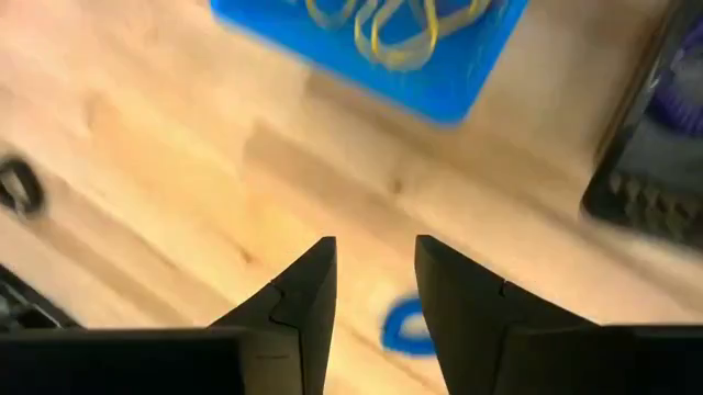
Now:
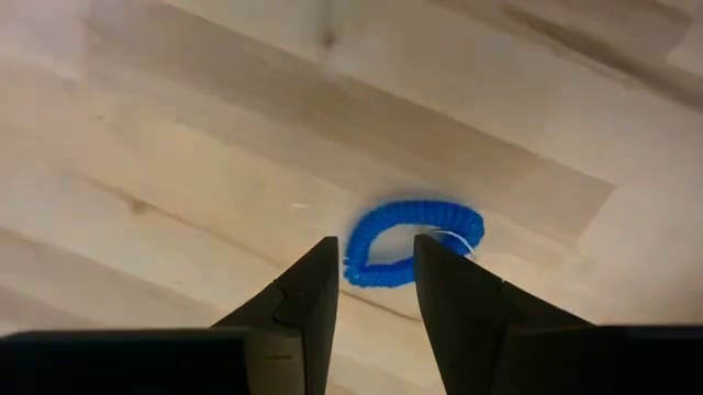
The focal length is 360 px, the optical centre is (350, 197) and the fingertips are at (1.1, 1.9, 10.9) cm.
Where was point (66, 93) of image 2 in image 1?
[224, 181]
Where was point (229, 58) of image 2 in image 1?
[330, 184]
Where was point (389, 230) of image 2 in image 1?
[414, 315]
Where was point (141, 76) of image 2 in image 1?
[272, 181]
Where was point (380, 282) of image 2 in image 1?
[406, 349]
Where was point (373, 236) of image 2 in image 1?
[404, 316]
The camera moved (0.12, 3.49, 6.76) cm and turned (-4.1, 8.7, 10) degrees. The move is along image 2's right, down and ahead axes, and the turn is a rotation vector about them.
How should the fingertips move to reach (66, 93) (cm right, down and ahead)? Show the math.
Same point in image 1: (224, 181)
Lens distortion: small
With the camera's turn undone = (224, 181) rotated by (4.1, -8.7, -10) degrees = (155, 182)
Shift in x = 155 - 66 = 89 px
Pixels from centre = 155 - 350 = -195 px
Depth = (focal length * move right - pixels from centre * move ahead) / shift = (360 * 0.12 - (-195) * 6.76) / 89 = (43.2 - (-1318.2)) / 89 = 1361.4 / 89 = 15.3 cm
Right of the camera ≈ -12.3 cm
Down from the camera ≈ -4.5 cm
Offset = (right, down, depth) - fingertips = (-12.3, -4.5, 15.3) - (1.1, 1.9, 10.9) = (-13.4, -6.4, 4.4) cm
Between the fingers? no
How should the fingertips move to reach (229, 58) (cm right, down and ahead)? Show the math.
Same point in image 1: (330, 184)
Lens distortion: small
With the camera's turn undone = (330, 184) rotated by (4.1, -8.7, -10) degrees = (270, 166)
Shift in y = 166 - 58 = 108 px
Pixels from centre = 166 - 197 = -31 px
Depth = (focal length * move down - pixels from centre * move ahead) / shift = (360 * 3.49 - (-31) * 6.76) / 108 = (1256.4 - (-209.56)) / 108 = 1465.96 / 108 = 13.6 cm
Right of the camera = (x - centre x) * depth / focal length = (229 - 350) * 13.6 / 360 = -4.6 cm
Down from the camera = (y - centre y) * depth / focal length = (58 - 197) * 13.6 / 360 = -5.3 cm
Offset = (right, down, depth) - fingertips = (-4.6, -5.3, 13.6) - (1.1, 1.9, 10.9) = (-5.7, -7.2, 2.7) cm
Between the fingers? no
